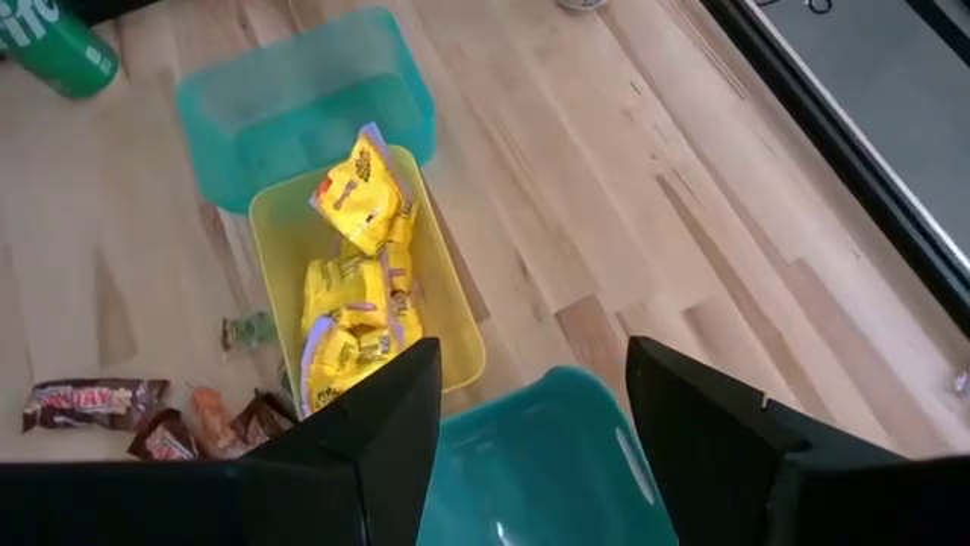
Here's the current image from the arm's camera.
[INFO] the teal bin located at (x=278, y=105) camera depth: 452 millimeters
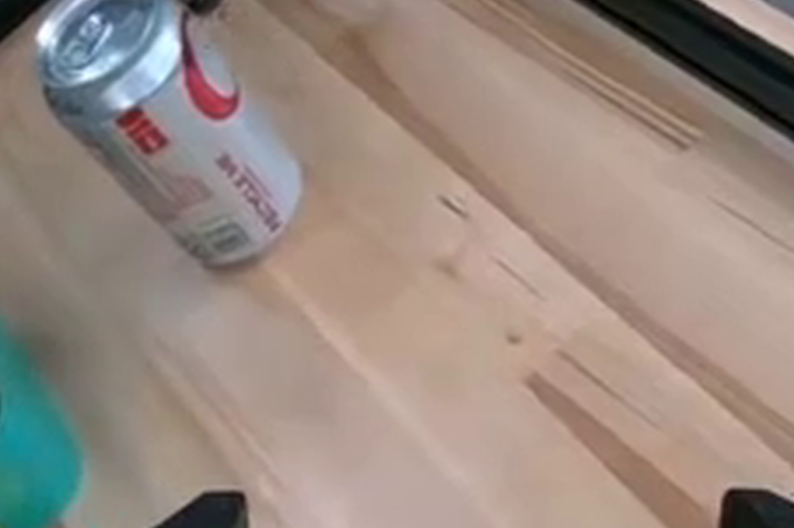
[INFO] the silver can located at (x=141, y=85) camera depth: 417 millimeters
